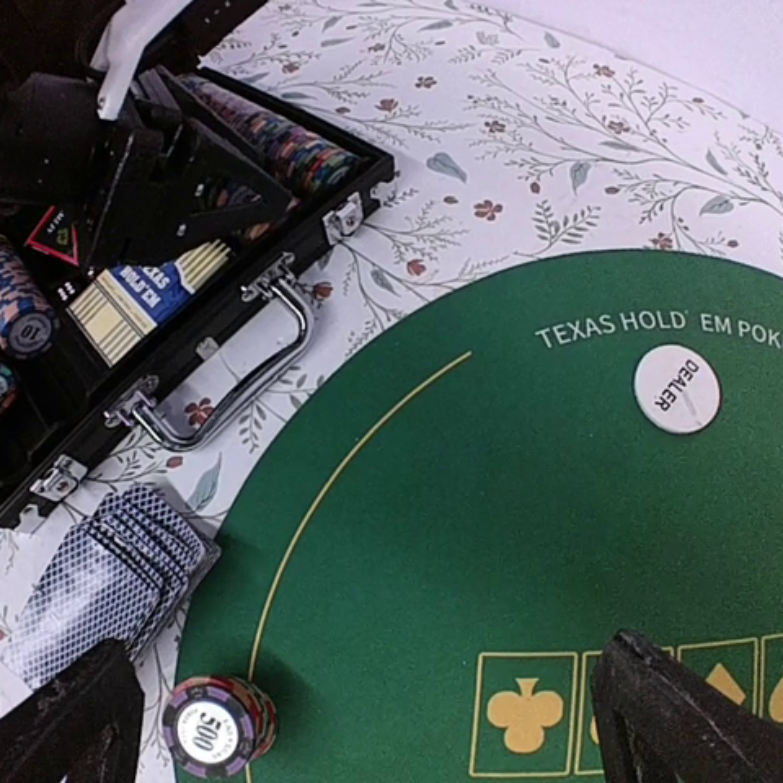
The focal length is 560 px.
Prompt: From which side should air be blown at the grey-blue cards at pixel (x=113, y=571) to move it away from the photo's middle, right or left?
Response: Right.

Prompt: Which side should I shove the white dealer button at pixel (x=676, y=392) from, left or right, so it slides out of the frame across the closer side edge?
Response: Left.

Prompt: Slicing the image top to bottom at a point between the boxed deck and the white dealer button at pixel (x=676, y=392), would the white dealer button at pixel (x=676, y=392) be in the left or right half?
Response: Right.

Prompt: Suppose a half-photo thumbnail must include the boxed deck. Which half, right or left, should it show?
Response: Left.

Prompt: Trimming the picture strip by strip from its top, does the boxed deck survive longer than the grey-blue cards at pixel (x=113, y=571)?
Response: No.

